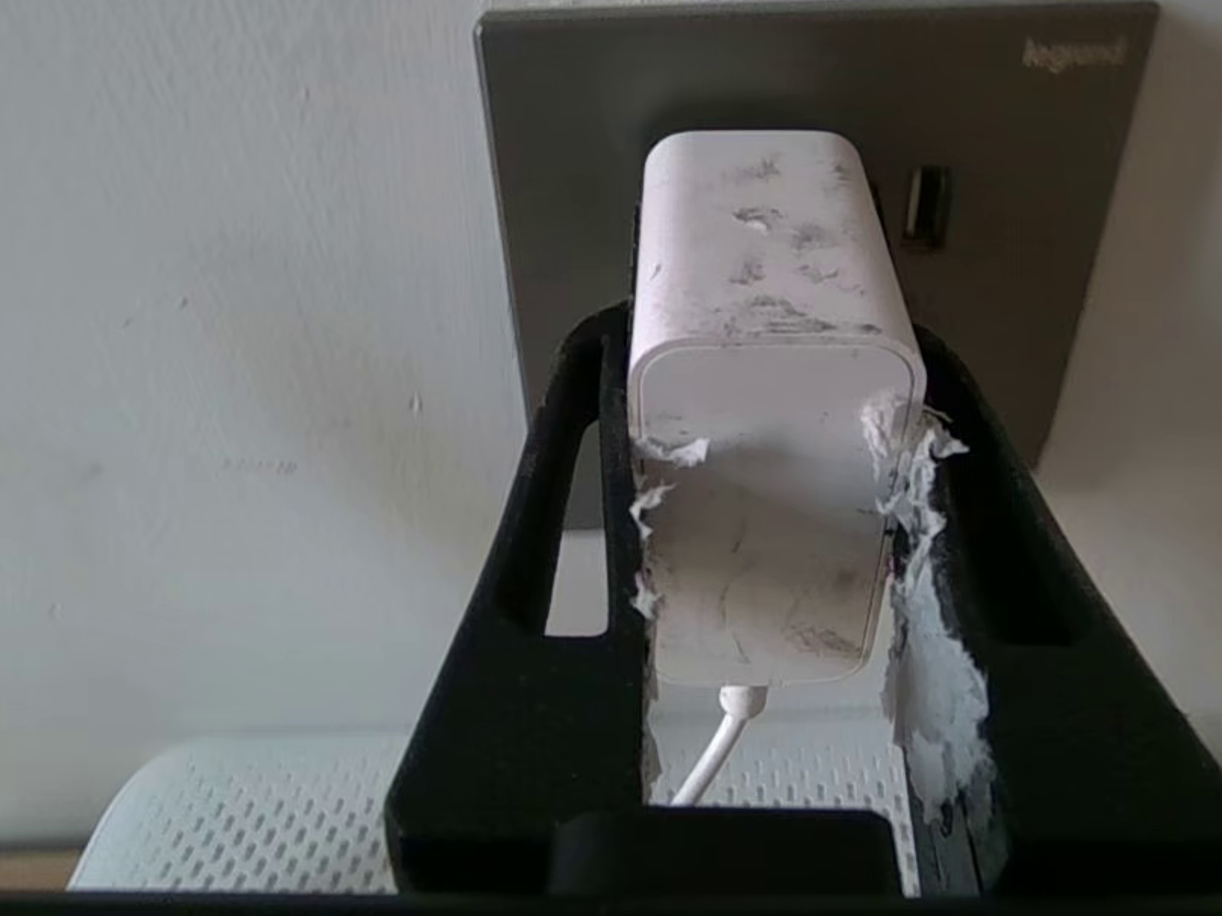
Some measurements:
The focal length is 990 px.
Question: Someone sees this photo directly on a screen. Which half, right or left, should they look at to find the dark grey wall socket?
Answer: right

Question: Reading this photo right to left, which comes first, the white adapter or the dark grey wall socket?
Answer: the dark grey wall socket

